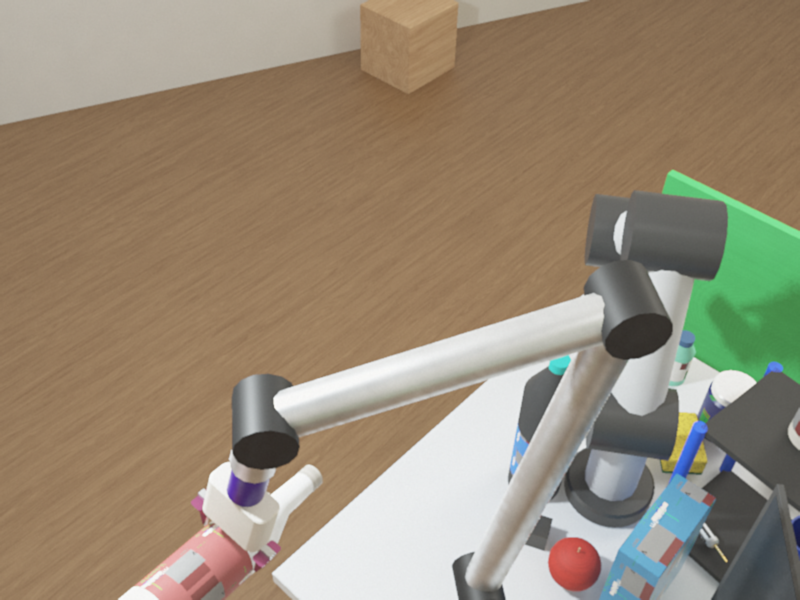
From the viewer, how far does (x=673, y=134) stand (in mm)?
3238

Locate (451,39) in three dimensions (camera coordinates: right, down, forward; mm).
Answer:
(198, -999, 3420)

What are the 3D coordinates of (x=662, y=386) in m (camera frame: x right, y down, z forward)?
(0.373, 0.123, 1.268)

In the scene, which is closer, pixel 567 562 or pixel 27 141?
pixel 567 562

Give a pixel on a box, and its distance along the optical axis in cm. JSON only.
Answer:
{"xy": [659, 543], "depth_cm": 118.2}

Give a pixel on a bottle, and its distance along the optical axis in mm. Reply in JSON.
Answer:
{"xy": [218, 554], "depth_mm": 975}

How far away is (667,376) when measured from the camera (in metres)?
1.266

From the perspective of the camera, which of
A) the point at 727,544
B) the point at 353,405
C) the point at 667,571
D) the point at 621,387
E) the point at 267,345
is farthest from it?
the point at 267,345

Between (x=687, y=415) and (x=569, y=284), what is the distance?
1.174m

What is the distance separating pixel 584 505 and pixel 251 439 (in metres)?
0.763

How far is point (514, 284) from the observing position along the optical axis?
268.3 cm

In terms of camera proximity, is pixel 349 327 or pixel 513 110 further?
pixel 513 110

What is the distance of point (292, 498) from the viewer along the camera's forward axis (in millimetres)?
1079

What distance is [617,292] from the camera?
0.796 meters

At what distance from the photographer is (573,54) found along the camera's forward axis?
3.618m

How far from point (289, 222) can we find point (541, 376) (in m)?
1.710

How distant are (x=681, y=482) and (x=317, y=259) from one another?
1676mm

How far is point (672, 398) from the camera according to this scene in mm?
1295

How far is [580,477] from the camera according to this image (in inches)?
57.12
